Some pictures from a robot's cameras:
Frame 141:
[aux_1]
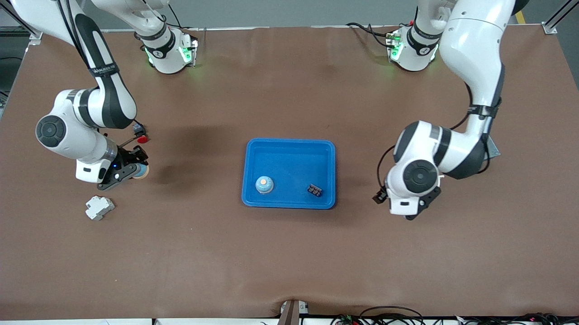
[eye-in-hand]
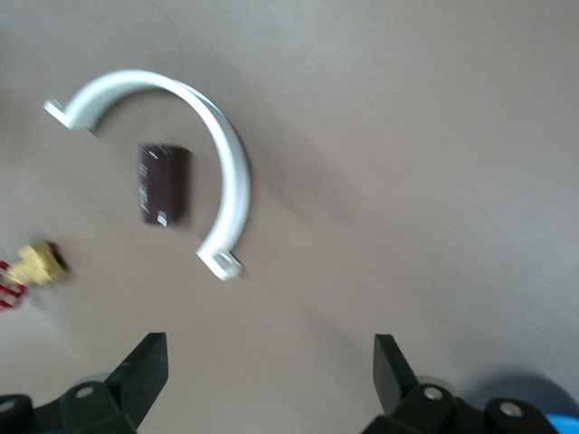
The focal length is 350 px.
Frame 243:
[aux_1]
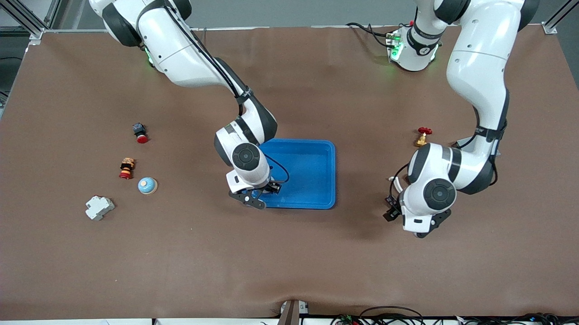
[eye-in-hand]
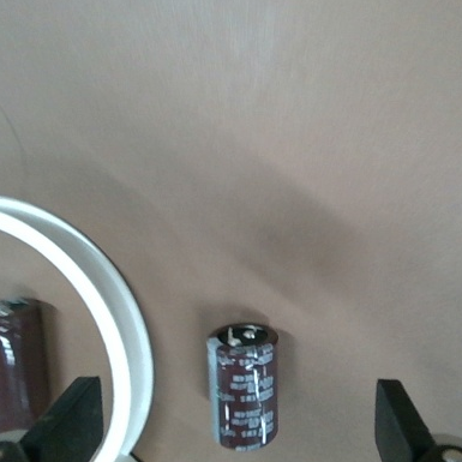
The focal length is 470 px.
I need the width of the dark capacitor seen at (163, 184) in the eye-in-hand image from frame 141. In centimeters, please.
3.6cm
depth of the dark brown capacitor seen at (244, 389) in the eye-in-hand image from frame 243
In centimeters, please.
19.1cm
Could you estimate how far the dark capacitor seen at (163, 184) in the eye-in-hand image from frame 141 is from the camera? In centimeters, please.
26.5cm
